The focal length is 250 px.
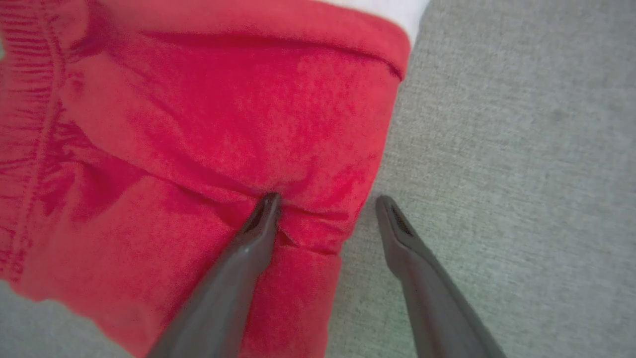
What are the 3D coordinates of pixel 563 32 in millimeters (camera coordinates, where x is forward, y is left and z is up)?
(96, -102, 60)

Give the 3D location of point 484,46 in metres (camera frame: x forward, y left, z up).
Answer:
(0.099, -0.069, 0.054)

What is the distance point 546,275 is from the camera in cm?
9.1

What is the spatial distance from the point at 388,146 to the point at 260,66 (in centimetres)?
6.0

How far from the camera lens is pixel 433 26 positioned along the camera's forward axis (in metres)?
0.10

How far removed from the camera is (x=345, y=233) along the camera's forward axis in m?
0.10

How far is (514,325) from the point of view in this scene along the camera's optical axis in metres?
0.09

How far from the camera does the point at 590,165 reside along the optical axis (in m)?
0.09

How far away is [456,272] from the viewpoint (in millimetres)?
96

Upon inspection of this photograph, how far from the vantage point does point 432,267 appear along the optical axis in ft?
0.23

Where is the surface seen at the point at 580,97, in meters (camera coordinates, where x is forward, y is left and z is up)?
(0.093, -0.104, 0.032)

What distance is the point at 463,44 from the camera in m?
0.10

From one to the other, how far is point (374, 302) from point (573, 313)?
0.252ft

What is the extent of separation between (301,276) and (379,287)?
0.03 meters

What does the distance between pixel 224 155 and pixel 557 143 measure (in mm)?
130

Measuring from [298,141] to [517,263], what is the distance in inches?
3.79

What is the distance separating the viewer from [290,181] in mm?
96

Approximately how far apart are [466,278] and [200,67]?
136 mm
